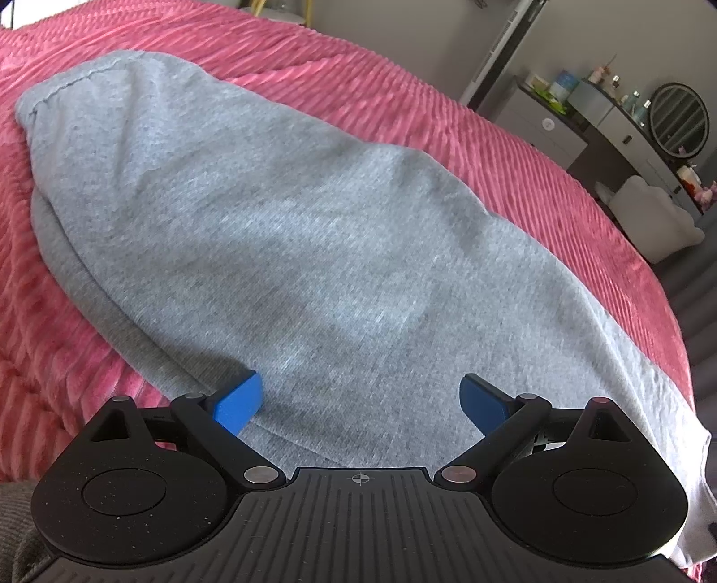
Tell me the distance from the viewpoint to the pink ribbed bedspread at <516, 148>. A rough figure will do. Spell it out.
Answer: Forty-six centimetres.
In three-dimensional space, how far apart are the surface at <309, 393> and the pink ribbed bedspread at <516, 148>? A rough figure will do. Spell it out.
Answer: Fifty centimetres.
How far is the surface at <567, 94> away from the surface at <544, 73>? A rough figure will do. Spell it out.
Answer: Sixteen centimetres.
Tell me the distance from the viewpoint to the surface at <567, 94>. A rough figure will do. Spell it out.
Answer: One hundred fourteen centimetres.
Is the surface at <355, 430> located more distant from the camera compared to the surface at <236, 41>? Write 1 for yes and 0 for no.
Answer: 0
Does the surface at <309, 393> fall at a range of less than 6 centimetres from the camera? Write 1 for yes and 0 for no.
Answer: 0
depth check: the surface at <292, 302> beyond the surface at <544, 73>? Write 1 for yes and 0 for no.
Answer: 0
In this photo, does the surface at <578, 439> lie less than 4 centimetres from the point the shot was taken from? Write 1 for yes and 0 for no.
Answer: 0
